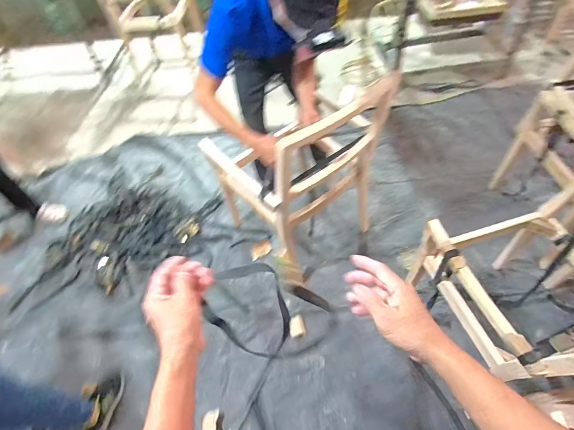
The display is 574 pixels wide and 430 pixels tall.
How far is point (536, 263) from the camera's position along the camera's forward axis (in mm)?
1520

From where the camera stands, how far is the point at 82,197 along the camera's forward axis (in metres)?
2.044

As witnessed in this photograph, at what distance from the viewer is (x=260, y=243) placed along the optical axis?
1.785 metres

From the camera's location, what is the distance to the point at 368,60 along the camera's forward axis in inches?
103.22

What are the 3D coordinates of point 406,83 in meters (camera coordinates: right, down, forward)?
(0.905, -0.994, 2.558)

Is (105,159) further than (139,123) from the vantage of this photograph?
No

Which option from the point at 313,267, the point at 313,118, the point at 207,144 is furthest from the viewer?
the point at 313,267

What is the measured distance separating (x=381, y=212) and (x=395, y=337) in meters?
1.524

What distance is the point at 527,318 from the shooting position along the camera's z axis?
1501 millimetres

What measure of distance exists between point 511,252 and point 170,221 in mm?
1730

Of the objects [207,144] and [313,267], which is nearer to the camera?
[207,144]

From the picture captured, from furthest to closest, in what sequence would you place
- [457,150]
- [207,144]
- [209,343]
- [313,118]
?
[457,150], [209,343], [207,144], [313,118]

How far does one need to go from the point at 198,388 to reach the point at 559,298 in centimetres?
157.1

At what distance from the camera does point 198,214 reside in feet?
6.278

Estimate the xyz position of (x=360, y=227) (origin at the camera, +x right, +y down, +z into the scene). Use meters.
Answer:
(0.383, 0.065, 1.763)

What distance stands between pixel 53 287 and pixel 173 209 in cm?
68.4

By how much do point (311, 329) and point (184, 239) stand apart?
82.5 cm

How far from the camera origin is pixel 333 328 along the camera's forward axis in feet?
4.811

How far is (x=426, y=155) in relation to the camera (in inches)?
85.14

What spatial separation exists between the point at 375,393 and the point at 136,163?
6.155 ft

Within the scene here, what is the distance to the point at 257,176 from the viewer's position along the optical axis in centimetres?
125.6

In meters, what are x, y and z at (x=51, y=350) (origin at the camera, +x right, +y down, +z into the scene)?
(-1.035, 0.599, 1.502)

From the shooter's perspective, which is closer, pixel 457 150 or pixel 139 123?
pixel 457 150
